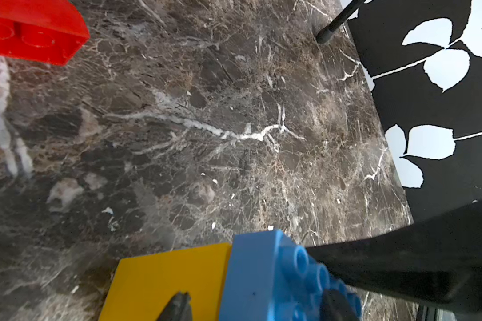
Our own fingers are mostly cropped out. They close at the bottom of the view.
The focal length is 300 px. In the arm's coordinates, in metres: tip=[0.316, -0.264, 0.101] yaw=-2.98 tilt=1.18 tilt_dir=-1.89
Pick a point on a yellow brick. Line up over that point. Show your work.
Yellow brick: at (154, 291)
Where the gripper would land: (250, 303)
Offset right in the picture ≈ -0.005 m
Offset up in the picture ≈ 0.004 m
Picture right, in the arm's axes = (cos(yaw), sin(yaw)) = (cos(-2.98), sin(-2.98)) = (-0.987, -0.161)
Picture up, in the arm's axes = (-sin(yaw), cos(yaw)) = (0.161, -0.987)
Move = offset right × picture right + offset up × picture up = -0.005 × (-0.987, -0.161) + 0.004 × (0.161, -0.987) = (0.006, -0.003) m
Target = tip + move = (0.316, -0.264) + (0.006, -0.003) = (0.322, -0.267) m
Distance to move = √(0.006² + (-0.003)²) = 0.007 m
Lined up before the move (within 0.02 m)? 0.007 < 0.02, so yes
